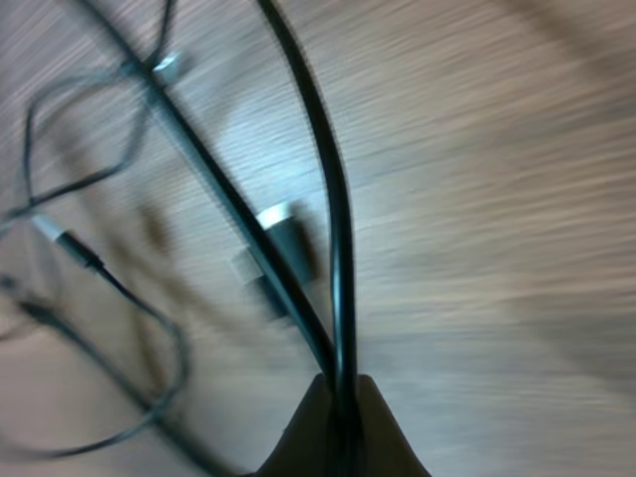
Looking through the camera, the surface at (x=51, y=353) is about 27.8 cm away.
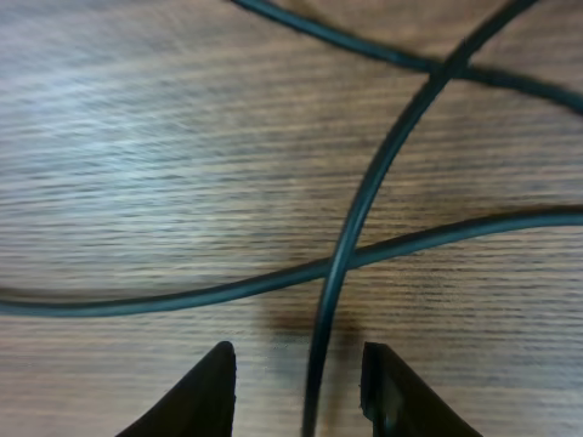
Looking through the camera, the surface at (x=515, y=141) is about 8.8 cm away.
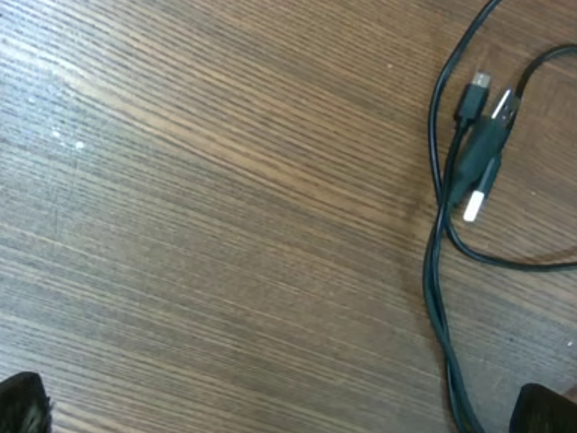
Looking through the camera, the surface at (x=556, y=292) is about 22.8 cm away.
